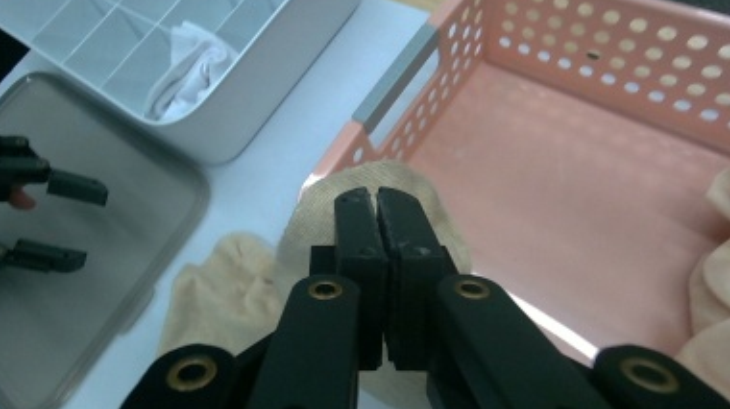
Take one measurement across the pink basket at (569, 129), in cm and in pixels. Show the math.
Actual size ≈ 21.3 cm
Opposite edges: (418, 33), (713, 210)
Size in pixels = sqrt((713 - 418)^2 + (210 - 33)^2) = 344 px
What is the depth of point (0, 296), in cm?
35.8
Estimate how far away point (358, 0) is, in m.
0.38
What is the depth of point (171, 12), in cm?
36.6
